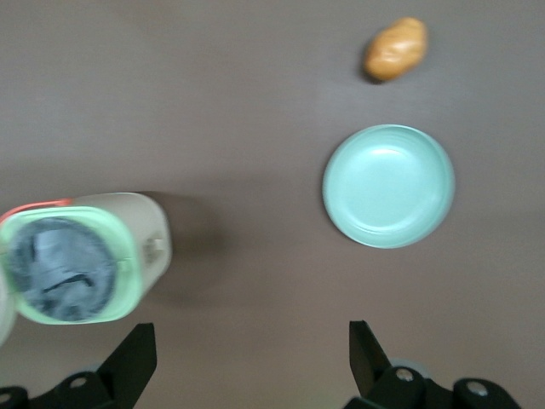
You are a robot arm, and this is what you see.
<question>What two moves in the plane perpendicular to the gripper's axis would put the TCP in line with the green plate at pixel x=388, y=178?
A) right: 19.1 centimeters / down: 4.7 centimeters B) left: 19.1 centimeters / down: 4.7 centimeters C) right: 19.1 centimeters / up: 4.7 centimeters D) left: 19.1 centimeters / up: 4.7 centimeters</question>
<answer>C)</answer>
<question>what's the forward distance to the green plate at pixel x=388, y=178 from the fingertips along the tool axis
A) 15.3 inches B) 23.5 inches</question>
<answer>A)</answer>
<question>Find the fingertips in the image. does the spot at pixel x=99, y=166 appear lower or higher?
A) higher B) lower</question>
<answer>A)</answer>
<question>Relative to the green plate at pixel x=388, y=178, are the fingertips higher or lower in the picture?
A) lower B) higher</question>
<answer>A)</answer>
